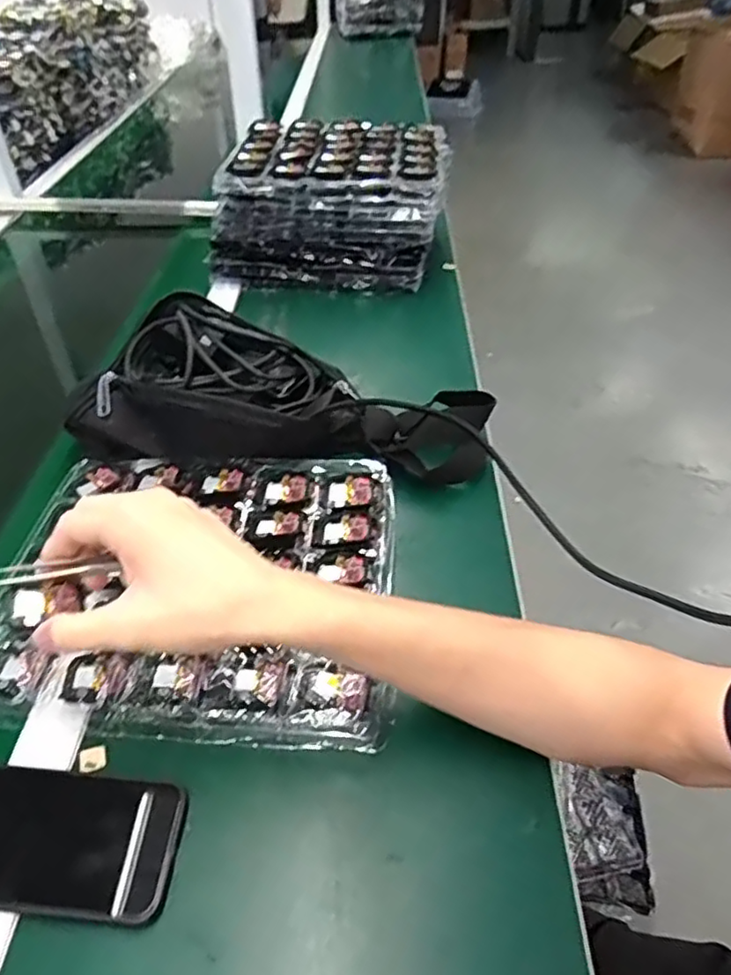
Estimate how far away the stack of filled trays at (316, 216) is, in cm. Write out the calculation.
Endpoints: (213, 193), (444, 193)
Real size ≈ 32.7 cm
Size in pixels = 444 − 213 = 231 px
Focal length ≈ 650 px
Depth = focal length × real size / size in pixels = 650 × 32.7 / 231 = 92.0 cm
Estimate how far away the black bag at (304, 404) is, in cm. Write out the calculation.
Endpoints: (68, 412), (487, 455)
Real size ≈ 37.7 cm
Size in pixels = √((487 − 68)² + (455 − 412)²) = 421 px
Depth = focal length × real size / size in pixels = 650 × 37.7 / 421 = 58.2 cm
